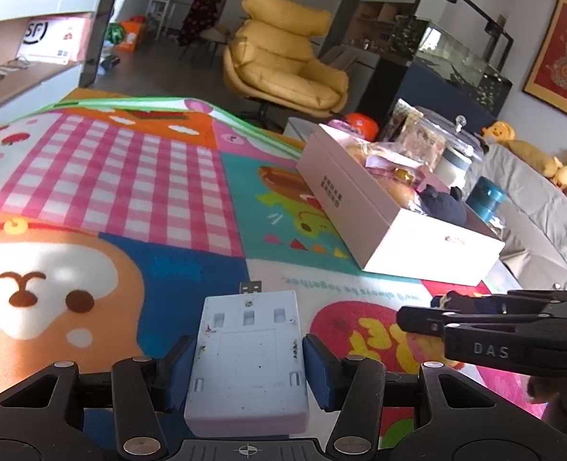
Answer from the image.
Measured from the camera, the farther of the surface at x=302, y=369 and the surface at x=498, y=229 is the surface at x=498, y=229.
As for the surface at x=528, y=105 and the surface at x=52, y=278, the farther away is the surface at x=528, y=105.
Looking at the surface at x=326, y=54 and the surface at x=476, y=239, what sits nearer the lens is the surface at x=476, y=239.
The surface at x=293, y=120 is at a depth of 126 centimetres.
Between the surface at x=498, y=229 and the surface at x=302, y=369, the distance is 79 centimetres.
